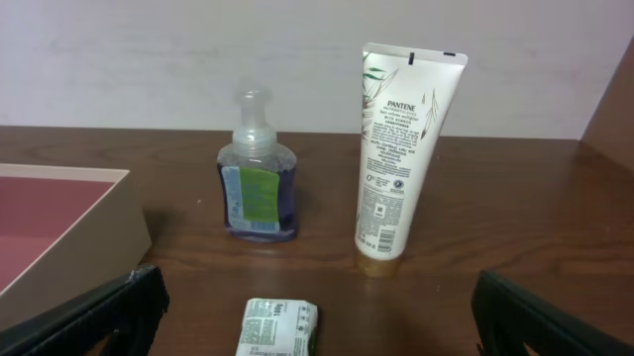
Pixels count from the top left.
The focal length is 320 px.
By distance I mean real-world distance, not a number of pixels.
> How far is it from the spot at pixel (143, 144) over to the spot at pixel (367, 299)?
46 cm
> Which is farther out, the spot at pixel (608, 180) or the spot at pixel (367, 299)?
the spot at pixel (608, 180)
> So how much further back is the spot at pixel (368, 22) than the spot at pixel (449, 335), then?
25 cm
